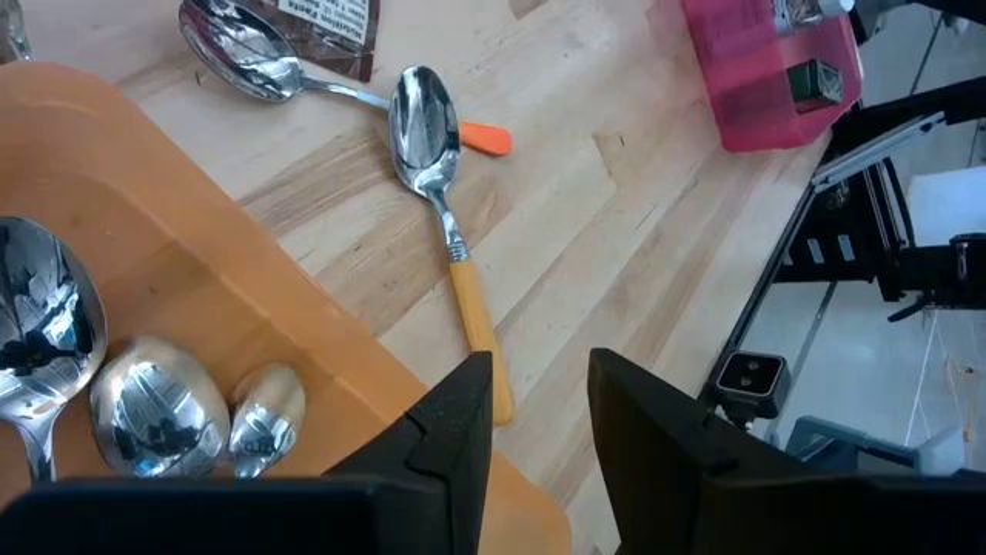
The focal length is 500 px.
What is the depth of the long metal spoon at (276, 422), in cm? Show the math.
True size ≈ 2.4 cm
Endpoints: (235, 418), (299, 425)
Size in the image = √((299 − 235)² + (425 − 418)²) = 64 px
Depth = focal length × true size ÷ size in the image = 500 × 2.4 ÷ 64 = 18.8 cm
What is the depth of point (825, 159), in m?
0.622
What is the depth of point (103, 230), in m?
0.178
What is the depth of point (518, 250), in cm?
29.9
